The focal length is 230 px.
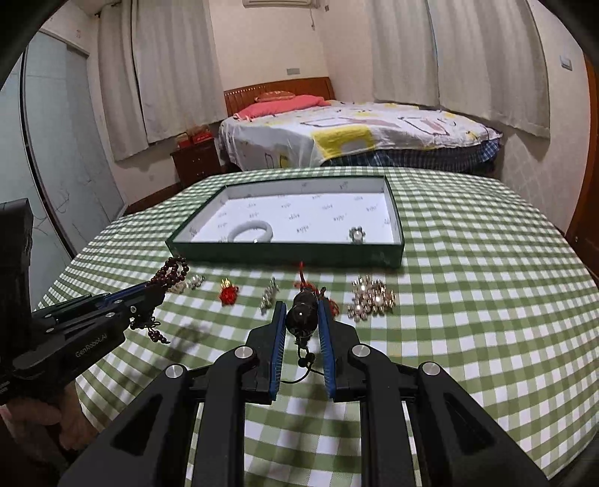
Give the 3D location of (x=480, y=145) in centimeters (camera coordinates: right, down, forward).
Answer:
(105.6, -62.1, 94.4)

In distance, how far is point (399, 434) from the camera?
1.56 inches

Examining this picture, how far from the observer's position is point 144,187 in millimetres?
2139

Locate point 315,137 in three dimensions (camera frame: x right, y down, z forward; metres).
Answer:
(0.038, -0.334, 0.621)

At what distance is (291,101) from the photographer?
6.470ft

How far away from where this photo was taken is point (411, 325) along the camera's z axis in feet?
0.622

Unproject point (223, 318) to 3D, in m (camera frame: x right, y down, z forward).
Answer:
(-0.085, 0.072, 0.229)

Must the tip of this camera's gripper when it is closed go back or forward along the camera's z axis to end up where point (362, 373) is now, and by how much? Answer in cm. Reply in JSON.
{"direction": "back", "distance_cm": 6.1}

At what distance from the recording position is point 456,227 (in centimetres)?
29.2

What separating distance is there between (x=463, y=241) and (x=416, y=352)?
191 millimetres

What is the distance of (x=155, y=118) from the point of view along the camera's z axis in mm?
1730

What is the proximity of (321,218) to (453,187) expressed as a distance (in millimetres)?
331

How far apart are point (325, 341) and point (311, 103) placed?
8.051 feet

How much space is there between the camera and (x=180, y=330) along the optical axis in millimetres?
219

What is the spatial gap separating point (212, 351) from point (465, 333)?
24.3cm

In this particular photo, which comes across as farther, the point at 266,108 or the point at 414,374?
the point at 266,108

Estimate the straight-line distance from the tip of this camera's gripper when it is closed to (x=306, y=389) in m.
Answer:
0.080

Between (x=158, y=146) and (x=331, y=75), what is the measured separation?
230.1 cm

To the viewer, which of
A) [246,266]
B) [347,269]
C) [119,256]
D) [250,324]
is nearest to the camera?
[250,324]

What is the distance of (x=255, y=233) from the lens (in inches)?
13.72

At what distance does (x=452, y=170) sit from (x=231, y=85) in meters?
2.417

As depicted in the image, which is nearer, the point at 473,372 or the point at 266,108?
the point at 473,372

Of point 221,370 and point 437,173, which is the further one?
point 437,173

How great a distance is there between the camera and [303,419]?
0.456 feet

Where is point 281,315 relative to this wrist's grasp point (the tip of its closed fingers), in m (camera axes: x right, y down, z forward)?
(-0.011, -0.006, -0.025)

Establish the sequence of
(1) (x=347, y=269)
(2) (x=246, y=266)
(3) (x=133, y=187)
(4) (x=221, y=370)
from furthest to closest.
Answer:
(3) (x=133, y=187) → (2) (x=246, y=266) → (1) (x=347, y=269) → (4) (x=221, y=370)

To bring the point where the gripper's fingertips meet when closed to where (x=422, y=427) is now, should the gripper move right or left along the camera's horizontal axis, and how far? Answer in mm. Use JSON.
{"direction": "right", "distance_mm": 35}
